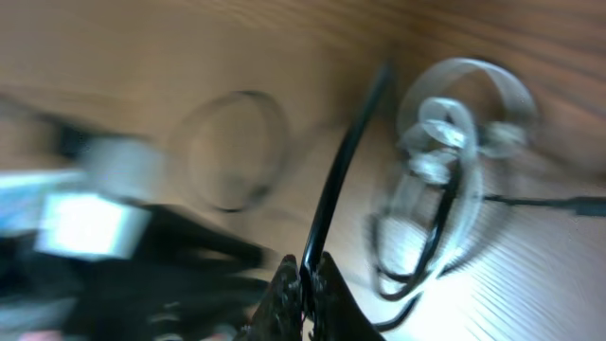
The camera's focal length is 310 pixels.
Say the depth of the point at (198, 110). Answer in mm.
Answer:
About 539 mm.
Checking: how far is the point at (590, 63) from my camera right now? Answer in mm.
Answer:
About 184 mm.
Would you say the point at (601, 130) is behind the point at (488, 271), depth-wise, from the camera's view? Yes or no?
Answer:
No.
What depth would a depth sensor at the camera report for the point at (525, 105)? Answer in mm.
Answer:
About 207 mm.
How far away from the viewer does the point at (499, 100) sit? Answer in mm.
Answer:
About 218 mm.
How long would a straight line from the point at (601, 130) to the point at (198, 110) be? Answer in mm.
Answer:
About 512 mm.
